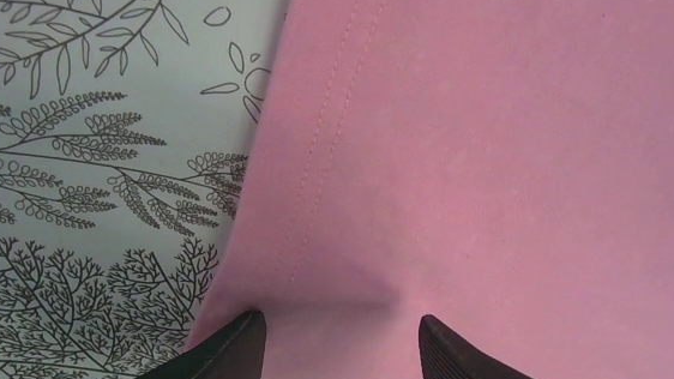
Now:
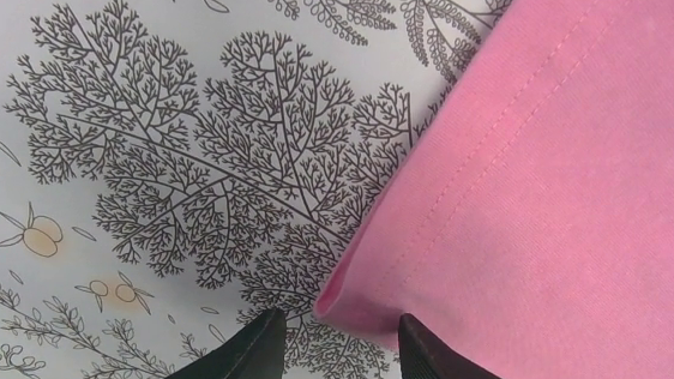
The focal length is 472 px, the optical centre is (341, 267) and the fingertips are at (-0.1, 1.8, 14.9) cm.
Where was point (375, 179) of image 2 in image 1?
[152, 324]
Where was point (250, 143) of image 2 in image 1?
[16, 331]
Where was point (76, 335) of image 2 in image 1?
out of view
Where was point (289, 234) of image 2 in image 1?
out of view
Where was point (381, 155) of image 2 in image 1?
[149, 305]
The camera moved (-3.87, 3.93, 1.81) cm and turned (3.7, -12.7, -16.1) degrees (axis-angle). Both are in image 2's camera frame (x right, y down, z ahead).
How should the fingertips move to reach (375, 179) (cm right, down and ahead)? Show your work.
Match in image 1: (152, 324)
Lens distortion: small
Without the rotation = (152, 324) rotated by (-3.7, 12.7, 16.1) degrees = (251, 313)
Shift in y = 313 − 179 = 134 px
Pixels from centre = 313 − 267 = 46 px
Depth = (focal length × move down − pixels from centre × move ahead) / shift = (472 × 3.93 − 46 × 1.81) / 134 = (1854.96 − 83.26) / 134 = 1771.7 / 134 = 13.2 cm
Right of the camera = (x − centre x) × depth / focal length = (375 − 341) × 13.2 / 472 = 1.0 cm
Down from the camera = (y − centre y) × depth / focal length = (179 − 267) × 13.2 / 472 = -2.5 cm
Offset = (right, down, depth) − fingertips = (1.0, -2.5, 13.2) − (-0.1, 1.8, 14.9) = (1.1, -4.3, -1.7) cm
Between the fingers? no
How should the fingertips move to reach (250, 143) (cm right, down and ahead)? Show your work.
Match in image 1: (16, 331)
Lens distortion: small
Without the rotation = (16, 331) rotated by (-3.7, 12.7, 16.1) degrees = (142, 284)
Shift in y = 284 − 143 = 141 px
Pixels from centre = 284 − 267 = 17 px
Depth = (focal length × move down − pixels from centre × move ahead) / shift = (472 × 3.93 − 17 × 1.81) / 141 = (1854.96 − 30.77) / 141 = 1824.19 / 141 = 12.9 cm
Right of the camera = (x − centre x) × depth / focal length = (250 − 341) × 12.9 / 472 = -2.5 cm
Down from the camera = (y − centre y) × depth / focal length = (143 − 267) × 12.9 / 472 = -3.4 cm
Offset = (right, down, depth) − fingertips = (-2.5, -3.4, 12.9) − (-0.1, 1.8, 14.9) = (-2.4, -5.2, -2.0) cm
Between the fingers? no
